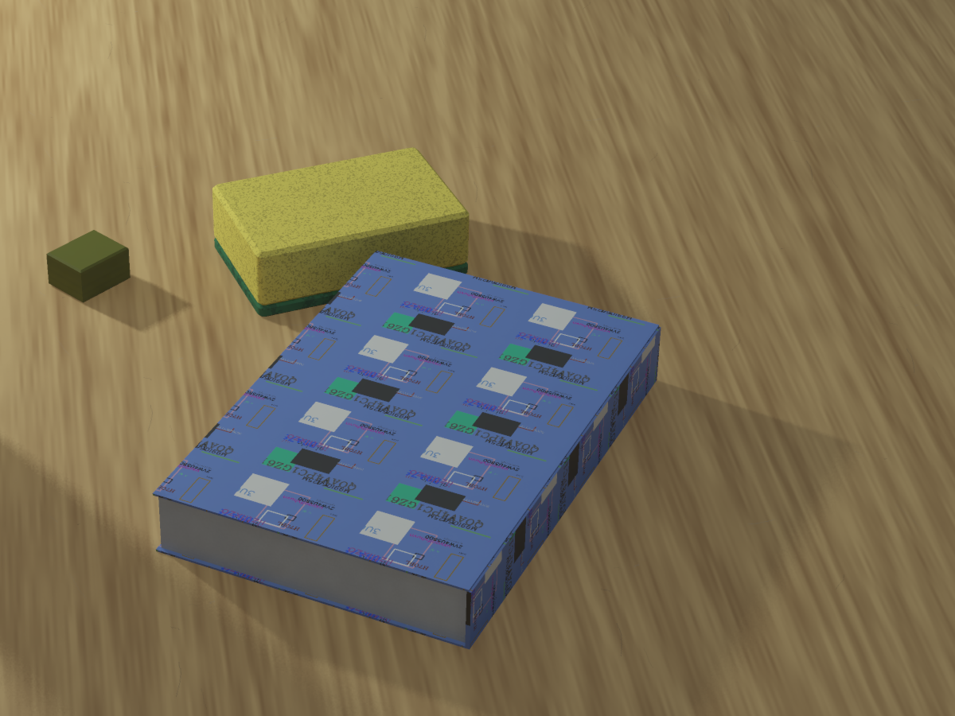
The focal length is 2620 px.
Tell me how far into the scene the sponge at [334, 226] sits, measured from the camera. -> 49.7 in from the camera.
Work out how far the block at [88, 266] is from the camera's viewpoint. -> I'd estimate 49.6 in.
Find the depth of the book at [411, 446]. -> 44.3 in, roughly.
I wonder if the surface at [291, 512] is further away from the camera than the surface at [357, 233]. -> nope
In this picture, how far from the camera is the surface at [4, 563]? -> Its depth is about 43.4 in.
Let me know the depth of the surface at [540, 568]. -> Estimated at 43.6 in.
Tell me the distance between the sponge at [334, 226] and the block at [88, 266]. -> About 4.7 in apart.
